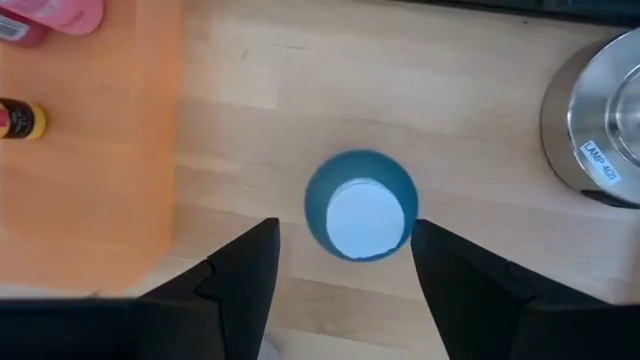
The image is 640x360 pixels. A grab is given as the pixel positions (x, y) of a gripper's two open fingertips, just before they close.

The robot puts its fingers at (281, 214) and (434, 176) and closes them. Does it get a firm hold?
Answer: Yes

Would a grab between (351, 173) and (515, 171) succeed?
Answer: No

